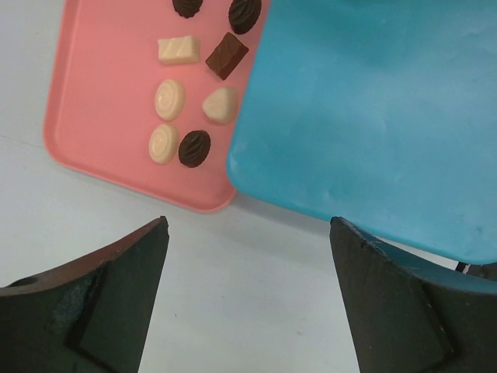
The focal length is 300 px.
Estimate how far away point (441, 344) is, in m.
0.065
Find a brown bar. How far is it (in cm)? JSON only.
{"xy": [230, 52], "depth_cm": 25.9}
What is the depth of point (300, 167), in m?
0.200
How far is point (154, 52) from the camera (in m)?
0.291
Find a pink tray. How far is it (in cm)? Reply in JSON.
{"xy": [101, 118], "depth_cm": 30.8}
